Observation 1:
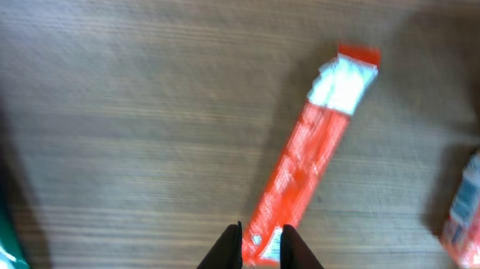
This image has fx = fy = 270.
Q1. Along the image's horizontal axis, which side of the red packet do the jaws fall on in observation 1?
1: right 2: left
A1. 2

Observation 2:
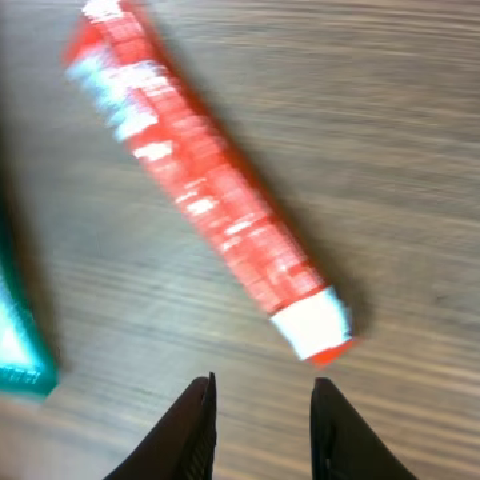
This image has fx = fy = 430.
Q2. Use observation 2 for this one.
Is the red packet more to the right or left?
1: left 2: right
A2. 1

